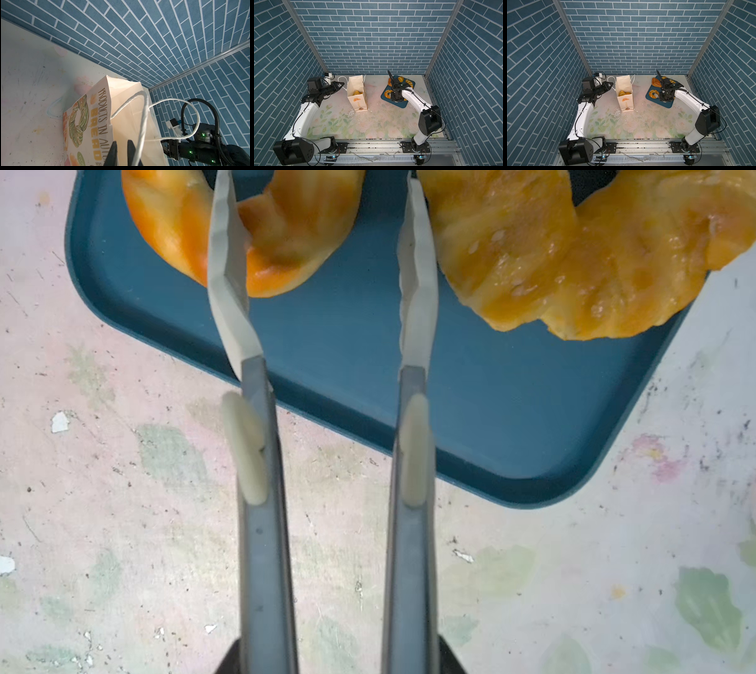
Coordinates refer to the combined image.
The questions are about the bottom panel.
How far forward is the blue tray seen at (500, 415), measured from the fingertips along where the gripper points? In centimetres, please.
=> 12.2 cm
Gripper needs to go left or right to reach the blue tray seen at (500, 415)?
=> Right
